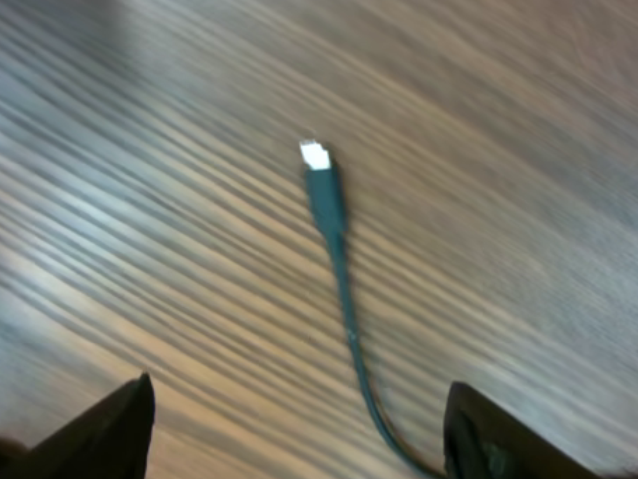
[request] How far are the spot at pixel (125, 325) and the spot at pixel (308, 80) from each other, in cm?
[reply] 13.3
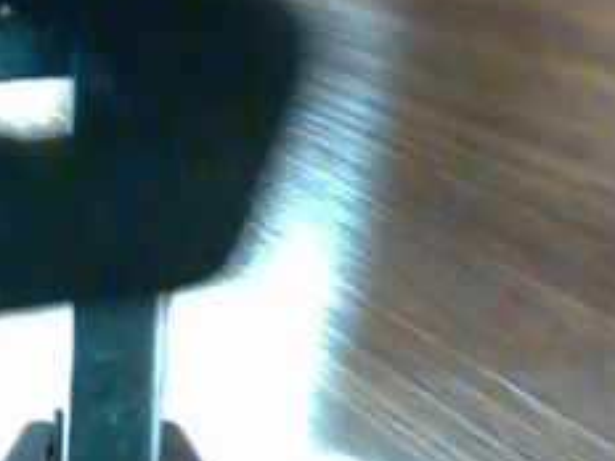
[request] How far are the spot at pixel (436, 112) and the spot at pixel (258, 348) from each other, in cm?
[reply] 5.7
